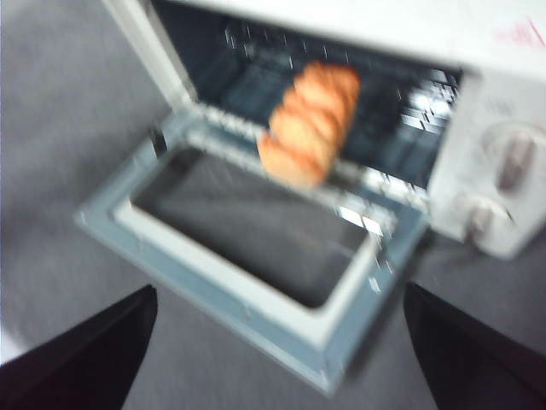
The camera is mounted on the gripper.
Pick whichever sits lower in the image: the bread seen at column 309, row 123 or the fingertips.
the fingertips
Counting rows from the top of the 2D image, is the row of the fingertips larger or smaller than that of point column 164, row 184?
larger
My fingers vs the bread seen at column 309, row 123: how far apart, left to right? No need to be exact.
2 cm to the right
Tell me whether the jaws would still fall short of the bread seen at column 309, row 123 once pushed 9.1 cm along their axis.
yep
